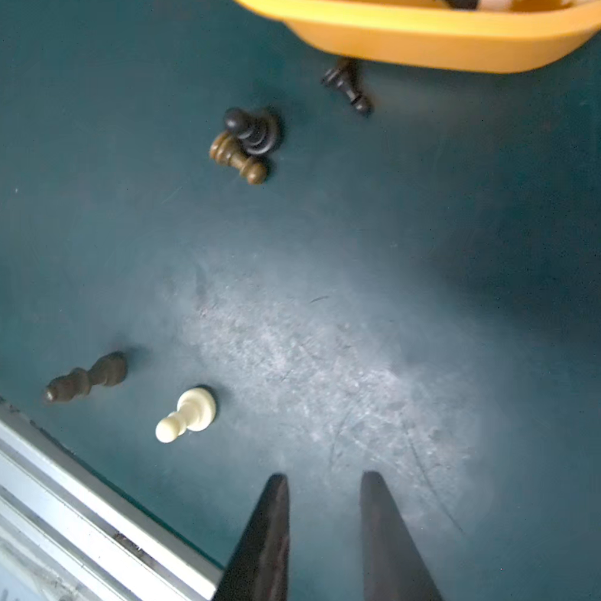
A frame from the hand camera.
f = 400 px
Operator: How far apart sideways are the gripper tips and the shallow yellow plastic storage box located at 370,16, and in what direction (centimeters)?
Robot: 1.7 centimeters right
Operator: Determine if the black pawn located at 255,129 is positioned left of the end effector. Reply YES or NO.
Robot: YES
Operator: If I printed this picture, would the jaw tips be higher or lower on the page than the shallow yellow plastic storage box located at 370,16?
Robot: Lower
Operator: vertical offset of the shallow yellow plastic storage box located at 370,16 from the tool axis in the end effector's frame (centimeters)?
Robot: 9.9 centimeters up
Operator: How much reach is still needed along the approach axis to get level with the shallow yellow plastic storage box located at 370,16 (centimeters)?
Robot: About 7.6 centimeters
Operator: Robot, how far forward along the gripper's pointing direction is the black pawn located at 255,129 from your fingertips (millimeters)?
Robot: About 134 millimeters
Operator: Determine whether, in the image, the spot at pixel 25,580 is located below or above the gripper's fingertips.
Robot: Below
